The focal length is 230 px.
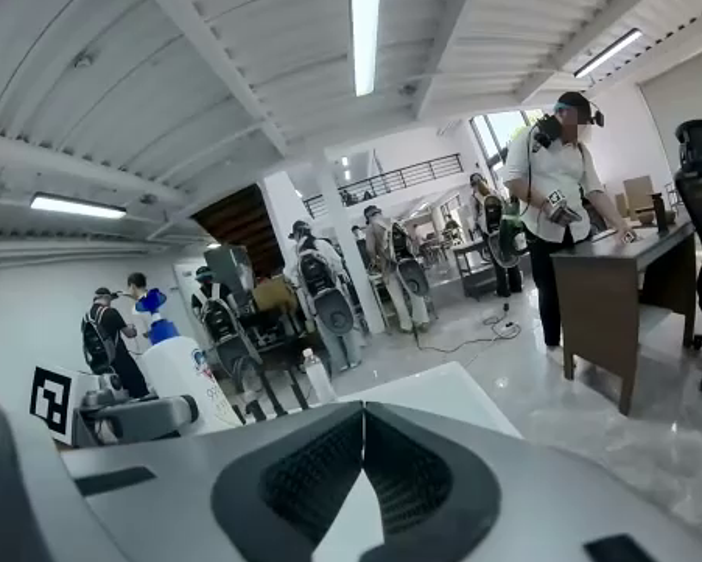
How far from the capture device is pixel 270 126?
2257mm

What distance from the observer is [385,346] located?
8.721ft

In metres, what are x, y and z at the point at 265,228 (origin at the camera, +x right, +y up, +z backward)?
(-1.607, 0.993, -4.296)

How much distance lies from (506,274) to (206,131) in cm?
387.8

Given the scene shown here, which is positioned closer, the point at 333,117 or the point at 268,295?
the point at 333,117

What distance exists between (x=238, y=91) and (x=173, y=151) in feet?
3.99

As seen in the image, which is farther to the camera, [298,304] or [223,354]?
[298,304]

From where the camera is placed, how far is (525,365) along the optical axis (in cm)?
134.4

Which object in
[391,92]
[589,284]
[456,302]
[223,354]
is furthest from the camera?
[456,302]

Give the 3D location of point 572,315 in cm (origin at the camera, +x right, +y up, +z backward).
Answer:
(113.1, -16.8, -91.6)

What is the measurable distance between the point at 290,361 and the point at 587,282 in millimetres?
3332

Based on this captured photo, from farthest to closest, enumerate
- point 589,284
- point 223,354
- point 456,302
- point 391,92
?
1. point 456,302
2. point 391,92
3. point 223,354
4. point 589,284

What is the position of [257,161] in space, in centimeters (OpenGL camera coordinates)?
(-130.2, 165.4, -300.2)

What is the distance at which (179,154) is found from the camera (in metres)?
2.28

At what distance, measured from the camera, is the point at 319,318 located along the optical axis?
2.27 m

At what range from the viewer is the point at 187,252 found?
16.085 feet

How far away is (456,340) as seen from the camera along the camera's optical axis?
2143 millimetres

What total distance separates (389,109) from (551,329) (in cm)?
327.5

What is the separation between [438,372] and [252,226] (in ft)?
14.02

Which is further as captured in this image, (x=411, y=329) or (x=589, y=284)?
(x=411, y=329)

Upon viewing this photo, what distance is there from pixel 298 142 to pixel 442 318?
3.05 metres

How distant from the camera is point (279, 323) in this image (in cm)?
340.8

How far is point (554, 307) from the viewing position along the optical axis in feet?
4.08
